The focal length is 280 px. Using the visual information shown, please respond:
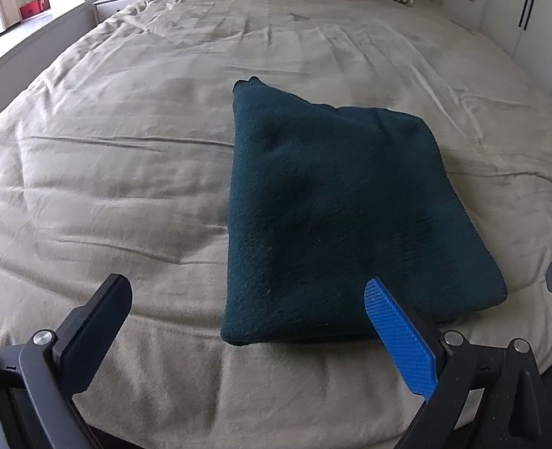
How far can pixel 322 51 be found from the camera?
484 millimetres

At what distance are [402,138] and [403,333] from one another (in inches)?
11.71

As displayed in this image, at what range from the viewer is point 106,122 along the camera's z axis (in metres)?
0.307

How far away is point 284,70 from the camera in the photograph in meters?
0.416

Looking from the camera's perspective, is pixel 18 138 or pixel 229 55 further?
pixel 229 55

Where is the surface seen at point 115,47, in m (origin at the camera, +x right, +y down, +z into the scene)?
(-0.339, -0.374, 0.454)

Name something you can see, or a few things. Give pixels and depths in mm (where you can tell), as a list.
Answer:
- sweater [348, 217]
- bed [118, 184]: 249 mm

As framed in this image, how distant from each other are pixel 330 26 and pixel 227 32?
10.96 inches

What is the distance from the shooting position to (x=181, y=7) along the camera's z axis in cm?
65.4

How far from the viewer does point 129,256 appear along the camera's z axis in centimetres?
21.2

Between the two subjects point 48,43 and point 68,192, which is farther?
point 48,43

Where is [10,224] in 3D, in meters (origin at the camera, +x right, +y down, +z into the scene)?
(-0.283, 0.009, 0.208)

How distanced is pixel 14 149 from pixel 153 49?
33.0 centimetres

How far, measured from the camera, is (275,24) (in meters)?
0.574

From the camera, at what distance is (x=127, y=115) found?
1.044 ft

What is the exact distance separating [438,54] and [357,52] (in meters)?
0.328

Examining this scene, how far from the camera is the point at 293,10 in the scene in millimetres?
683
